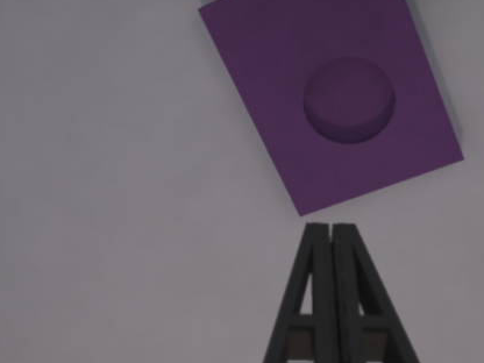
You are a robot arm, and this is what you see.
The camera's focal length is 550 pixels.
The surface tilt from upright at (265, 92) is 90°.
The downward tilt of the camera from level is 62°.
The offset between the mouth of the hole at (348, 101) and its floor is 0.7 centimetres.
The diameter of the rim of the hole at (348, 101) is 4.9 centimetres.
